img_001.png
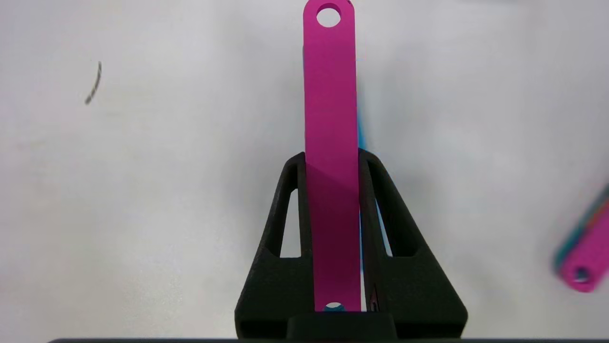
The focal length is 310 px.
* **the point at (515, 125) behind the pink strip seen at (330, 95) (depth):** 6.9 centimetres
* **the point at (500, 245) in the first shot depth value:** 18.1 centimetres
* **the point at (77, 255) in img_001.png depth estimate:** 17.8 centimetres
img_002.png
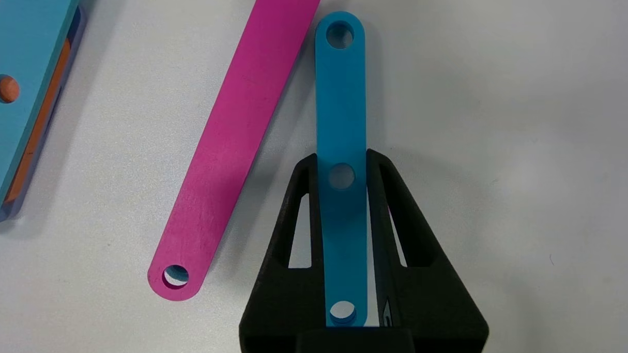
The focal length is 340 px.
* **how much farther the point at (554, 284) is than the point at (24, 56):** 3.5 centimetres
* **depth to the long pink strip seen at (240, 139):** 11.7 centimetres
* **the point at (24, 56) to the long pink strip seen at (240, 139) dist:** 7.5 centimetres
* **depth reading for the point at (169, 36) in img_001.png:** 19.8 centimetres
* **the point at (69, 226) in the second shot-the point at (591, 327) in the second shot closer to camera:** The point at (69, 226) in the second shot
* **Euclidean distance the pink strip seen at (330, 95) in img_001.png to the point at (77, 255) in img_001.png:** 17.2 centimetres
